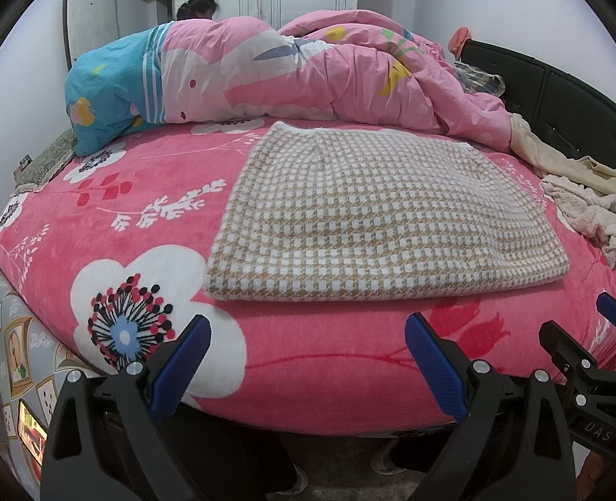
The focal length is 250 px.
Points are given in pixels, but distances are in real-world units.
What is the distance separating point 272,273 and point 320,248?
56 mm

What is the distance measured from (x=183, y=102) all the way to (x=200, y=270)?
1.602 feet

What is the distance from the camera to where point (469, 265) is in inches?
8.39

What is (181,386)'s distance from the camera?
0.073 metres

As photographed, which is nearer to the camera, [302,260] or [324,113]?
[302,260]

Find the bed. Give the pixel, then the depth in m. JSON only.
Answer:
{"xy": [315, 367], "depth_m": 0.189}

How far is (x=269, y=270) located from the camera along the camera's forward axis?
0.210 metres

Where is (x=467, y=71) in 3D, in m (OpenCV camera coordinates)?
(0.876, -0.985, 0.878)

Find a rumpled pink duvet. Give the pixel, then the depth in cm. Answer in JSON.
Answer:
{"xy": [315, 76], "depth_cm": 43.8}

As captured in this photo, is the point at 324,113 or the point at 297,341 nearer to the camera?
the point at 297,341

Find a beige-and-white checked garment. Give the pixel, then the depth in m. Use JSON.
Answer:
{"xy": [370, 218], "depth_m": 0.242}

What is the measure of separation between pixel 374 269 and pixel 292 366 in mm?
111

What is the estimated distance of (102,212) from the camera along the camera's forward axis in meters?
0.310

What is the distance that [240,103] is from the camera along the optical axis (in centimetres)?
49.5

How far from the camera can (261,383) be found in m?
0.186

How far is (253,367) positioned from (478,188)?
0.345 metres

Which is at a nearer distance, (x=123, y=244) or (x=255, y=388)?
(x=255, y=388)

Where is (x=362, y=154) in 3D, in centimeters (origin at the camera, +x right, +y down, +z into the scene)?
(7.0, -12.2, 29.4)

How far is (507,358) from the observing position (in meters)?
0.179

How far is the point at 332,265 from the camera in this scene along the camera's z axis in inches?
8.65
